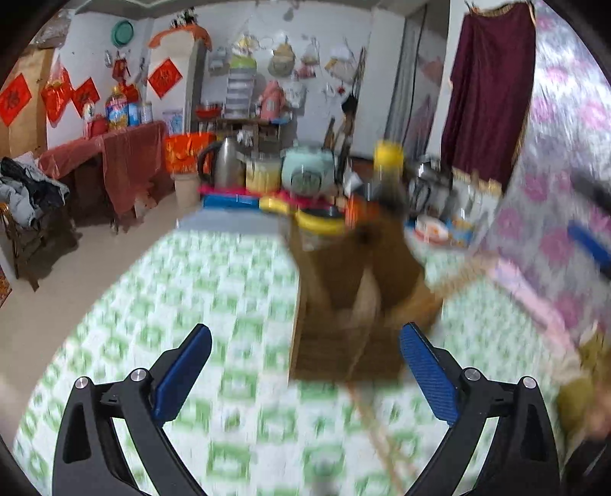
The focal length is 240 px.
Q: please estimate depth for the holder @ (343, 305)
I need it in centimeters. A rough figure will do. Return JSON.
A: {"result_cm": 27}
Q: Given 12 cm, is the chopstick @ (374, 427) nearer the camera than that? Return JSON.
A: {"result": false}
Q: Compare the depth of the surface at (506, 296) and the surface at (498, 190). Which is farther? Return JSON.
A: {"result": "surface at (498, 190)"}
Q: What's the depth of the surface at (395, 367) in this frame, in centimeters? A rough figure will do. Return JSON.
A: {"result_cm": 25}
Q: Which is farther away in this picture, the surface at (291, 451) or the surface at (193, 272)? Return JSON.
A: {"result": "surface at (193, 272)"}
